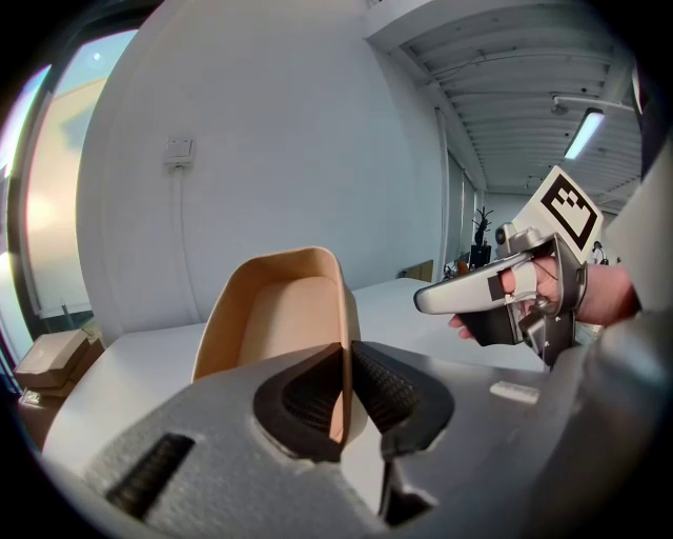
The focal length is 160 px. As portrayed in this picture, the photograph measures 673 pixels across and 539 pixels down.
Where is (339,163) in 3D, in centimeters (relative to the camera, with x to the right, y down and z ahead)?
(0.3, -45.2, 60.9)

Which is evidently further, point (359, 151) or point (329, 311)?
point (359, 151)

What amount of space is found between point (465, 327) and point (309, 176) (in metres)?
0.629

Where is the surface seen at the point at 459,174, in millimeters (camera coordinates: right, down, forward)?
(2227, -1750, 2256)

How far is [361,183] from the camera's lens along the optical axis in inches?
27.68

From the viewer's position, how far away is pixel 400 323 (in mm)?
394

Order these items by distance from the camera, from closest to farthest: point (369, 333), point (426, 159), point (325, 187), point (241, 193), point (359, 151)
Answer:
point (369, 333) < point (241, 193) < point (325, 187) < point (359, 151) < point (426, 159)

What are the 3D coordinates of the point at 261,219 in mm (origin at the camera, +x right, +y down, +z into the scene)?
(-251, -161, 477)

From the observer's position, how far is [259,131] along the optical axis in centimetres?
39.8

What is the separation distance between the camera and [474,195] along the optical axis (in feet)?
10.975

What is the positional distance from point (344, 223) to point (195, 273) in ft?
1.928

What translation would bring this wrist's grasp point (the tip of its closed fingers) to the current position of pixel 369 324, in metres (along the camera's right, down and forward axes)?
(0.075, 0.094, 0.291)

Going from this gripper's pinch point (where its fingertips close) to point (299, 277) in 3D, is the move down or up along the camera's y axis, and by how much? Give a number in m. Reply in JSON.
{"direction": "up", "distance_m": 0.044}

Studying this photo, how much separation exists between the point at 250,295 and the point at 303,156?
1.873ft

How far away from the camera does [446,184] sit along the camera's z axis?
1379mm

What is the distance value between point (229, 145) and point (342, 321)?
0.595 metres

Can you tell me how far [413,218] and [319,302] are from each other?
3.762 ft

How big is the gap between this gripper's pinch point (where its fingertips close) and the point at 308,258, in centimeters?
8.7

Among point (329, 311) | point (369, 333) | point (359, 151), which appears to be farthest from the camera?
point (359, 151)

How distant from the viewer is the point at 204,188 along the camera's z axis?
35.4 cm

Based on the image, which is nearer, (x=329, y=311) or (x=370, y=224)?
(x=329, y=311)

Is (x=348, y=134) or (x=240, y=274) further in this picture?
(x=348, y=134)

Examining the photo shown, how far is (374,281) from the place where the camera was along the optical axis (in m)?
0.895

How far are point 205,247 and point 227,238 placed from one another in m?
0.073

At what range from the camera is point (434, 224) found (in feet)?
4.455

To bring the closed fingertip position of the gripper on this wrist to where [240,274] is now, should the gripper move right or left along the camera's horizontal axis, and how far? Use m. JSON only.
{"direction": "left", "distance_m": 0.114}

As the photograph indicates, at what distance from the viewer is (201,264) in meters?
0.389
